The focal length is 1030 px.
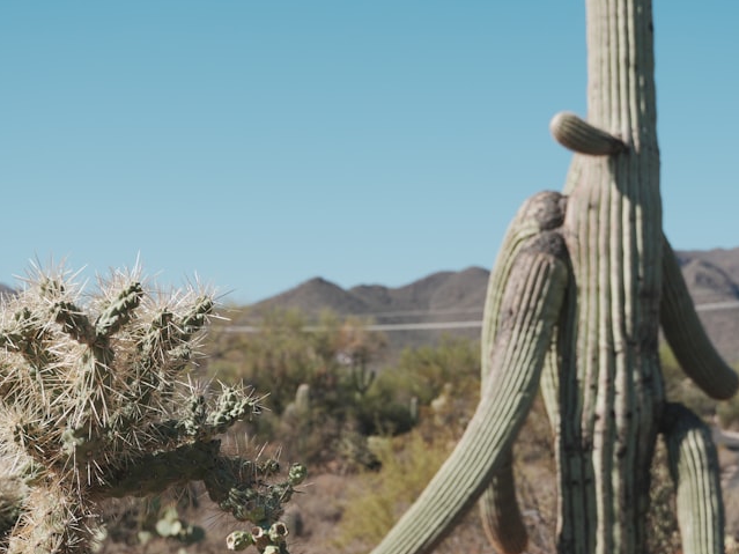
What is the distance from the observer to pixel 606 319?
5725 mm

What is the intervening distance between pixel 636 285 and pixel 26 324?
4.02 metres

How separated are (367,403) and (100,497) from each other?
15730 millimetres

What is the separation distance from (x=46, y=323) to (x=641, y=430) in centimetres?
408

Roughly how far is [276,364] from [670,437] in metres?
13.9

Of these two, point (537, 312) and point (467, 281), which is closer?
point (537, 312)

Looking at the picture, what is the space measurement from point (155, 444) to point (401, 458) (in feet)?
31.4

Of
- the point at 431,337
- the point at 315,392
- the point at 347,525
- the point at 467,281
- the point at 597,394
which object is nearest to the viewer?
the point at 597,394

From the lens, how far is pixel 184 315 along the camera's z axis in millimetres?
2668

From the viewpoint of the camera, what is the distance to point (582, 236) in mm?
5892

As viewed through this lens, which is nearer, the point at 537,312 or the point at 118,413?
the point at 118,413

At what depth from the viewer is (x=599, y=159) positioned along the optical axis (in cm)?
592

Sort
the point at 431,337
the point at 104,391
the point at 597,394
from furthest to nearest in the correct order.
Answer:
1. the point at 431,337
2. the point at 597,394
3. the point at 104,391

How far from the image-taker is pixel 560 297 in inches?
231

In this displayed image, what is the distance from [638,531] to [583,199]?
6.27 ft

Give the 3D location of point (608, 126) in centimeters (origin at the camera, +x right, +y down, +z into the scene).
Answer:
(138, -86, 597)

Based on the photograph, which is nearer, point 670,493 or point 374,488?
point 670,493

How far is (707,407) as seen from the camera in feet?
89.2

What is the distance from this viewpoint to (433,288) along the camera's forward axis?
2732 inches

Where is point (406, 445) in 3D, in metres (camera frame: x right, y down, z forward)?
(0.46, 2.08, 12.66)

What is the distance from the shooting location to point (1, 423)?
262 centimetres

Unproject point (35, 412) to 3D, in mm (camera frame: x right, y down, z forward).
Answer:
(-843, 342, 2597)

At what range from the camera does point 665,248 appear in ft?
19.9
